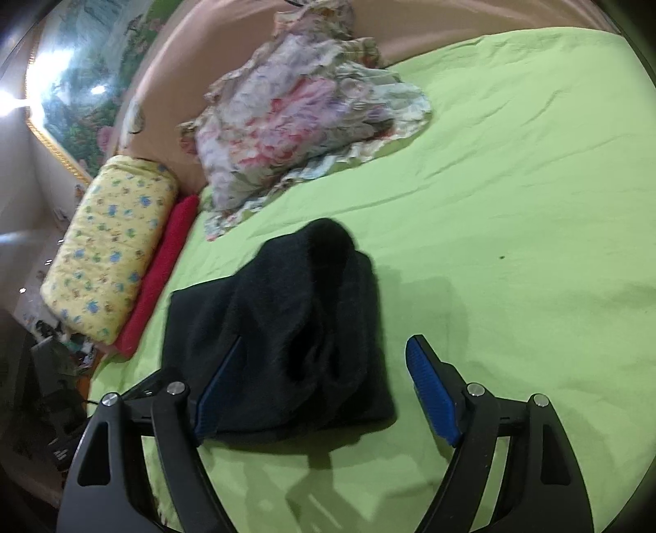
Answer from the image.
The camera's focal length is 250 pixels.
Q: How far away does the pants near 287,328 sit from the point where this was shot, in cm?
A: 11.5 centimeters
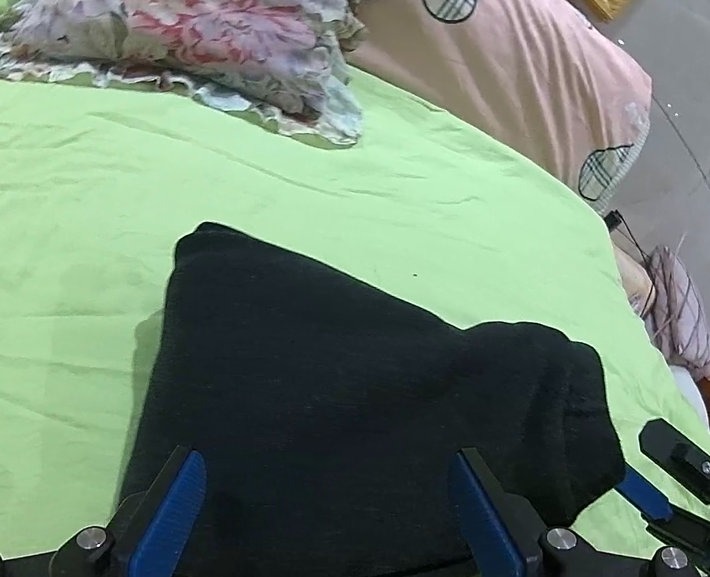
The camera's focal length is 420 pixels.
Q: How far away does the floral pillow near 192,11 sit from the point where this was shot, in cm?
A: 34.4 centimeters
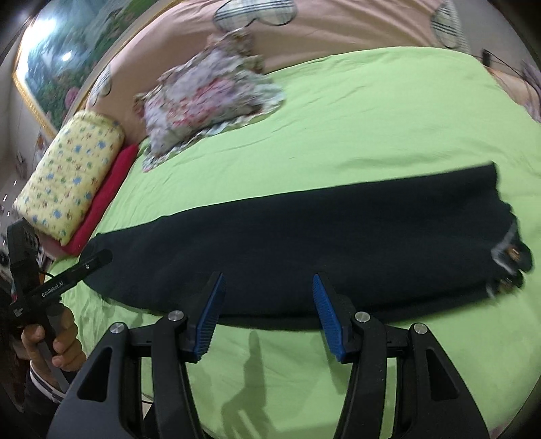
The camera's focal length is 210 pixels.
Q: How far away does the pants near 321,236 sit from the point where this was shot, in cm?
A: 18.0 centimeters
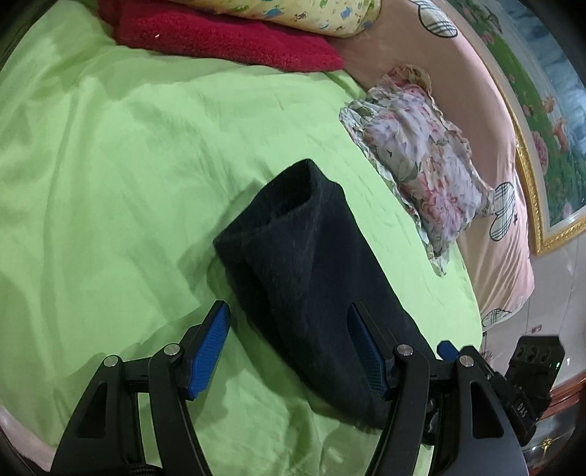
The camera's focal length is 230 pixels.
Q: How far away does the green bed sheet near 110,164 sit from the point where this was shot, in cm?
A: 10.5 centimeters
